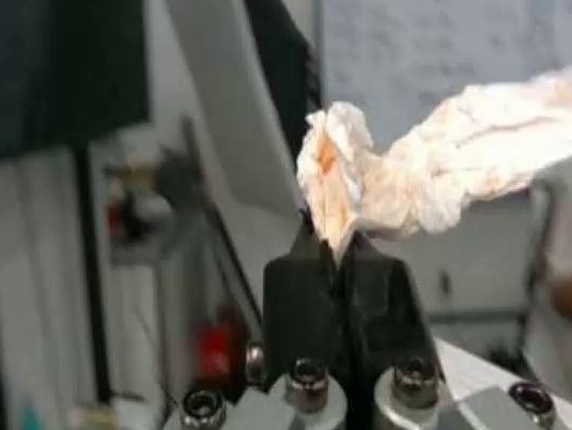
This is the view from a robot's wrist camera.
> Check: the spot at pixel [14, 229] nearer than 3000 millimeters to camera?
[A] Yes
[B] No
A
> Distance from camera to the spot at pixel [437, 276] minus distance to the spot at pixel [75, 245]: what is it?
[A] 2305 millimeters
[B] 1552 millimeters
[C] 704 millimeters
[D] 1045 millimeters
B
> Pick the nearer of the spot at pixel [36, 296] and the spot at pixel [98, 386].
[A] the spot at pixel [98, 386]
[B] the spot at pixel [36, 296]
B
> How far does the camera sit from the spot at pixel [29, 186]?
[A] 1165 millimeters
[B] 1650 millimeters
A
> Depth estimate for the spot at pixel [75, 44], please.
[A] 1107 millimeters
[B] 629 millimeters
A
> Estimate the real-world distance between the spot at pixel [437, 276] and the spot at pixel [36, 296].
[A] 4723 millimeters
[B] 9875 millimeters
[C] 1081 millimeters
[D] 2259 millimeters
D
